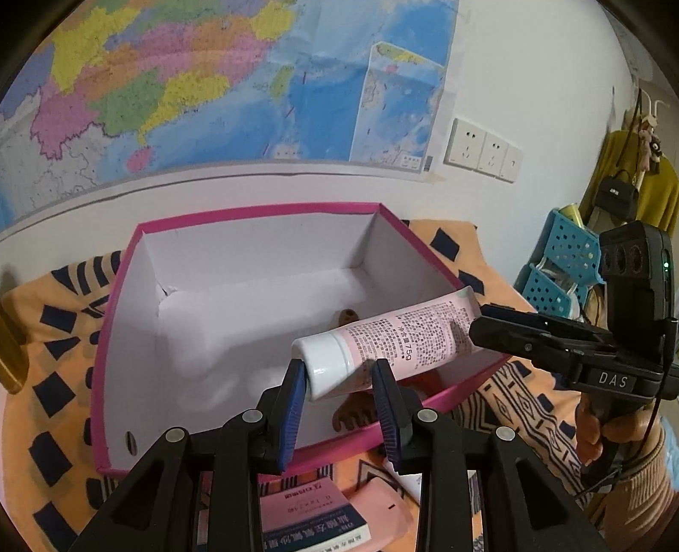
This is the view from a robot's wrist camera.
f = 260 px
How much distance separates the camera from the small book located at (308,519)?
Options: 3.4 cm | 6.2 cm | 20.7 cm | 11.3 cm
11.3 cm
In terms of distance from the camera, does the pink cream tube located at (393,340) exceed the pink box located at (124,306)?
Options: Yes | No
No
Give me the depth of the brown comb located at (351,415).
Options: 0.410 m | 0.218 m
0.218 m
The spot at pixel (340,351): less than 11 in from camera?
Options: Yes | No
Yes
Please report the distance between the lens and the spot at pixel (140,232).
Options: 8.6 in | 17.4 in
8.6 in
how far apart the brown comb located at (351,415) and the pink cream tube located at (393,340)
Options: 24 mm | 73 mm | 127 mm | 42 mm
127 mm
